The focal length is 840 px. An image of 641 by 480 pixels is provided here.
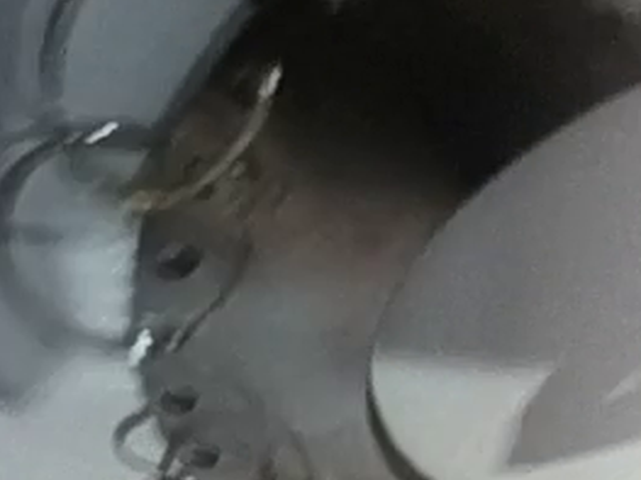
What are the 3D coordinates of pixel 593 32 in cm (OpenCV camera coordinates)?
(2.3, -1.6, 6.5)

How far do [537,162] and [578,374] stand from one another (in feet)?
0.10

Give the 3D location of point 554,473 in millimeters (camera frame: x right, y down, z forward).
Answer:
(32, 31, 107)

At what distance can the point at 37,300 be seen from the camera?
0.09 metres

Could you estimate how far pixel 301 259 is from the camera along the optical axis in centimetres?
8.2

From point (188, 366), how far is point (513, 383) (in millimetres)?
37

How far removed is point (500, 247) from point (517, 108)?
16 mm

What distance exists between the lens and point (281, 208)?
7.8cm

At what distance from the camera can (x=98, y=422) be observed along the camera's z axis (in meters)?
0.10

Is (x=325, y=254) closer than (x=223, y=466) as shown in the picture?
Yes

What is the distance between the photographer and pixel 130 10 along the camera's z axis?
64mm

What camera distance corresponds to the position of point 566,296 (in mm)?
85

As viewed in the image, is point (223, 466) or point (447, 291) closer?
point (447, 291)

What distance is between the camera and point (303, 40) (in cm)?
6.6

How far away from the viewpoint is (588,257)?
8.1 cm

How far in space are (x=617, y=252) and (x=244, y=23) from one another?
0.142 ft
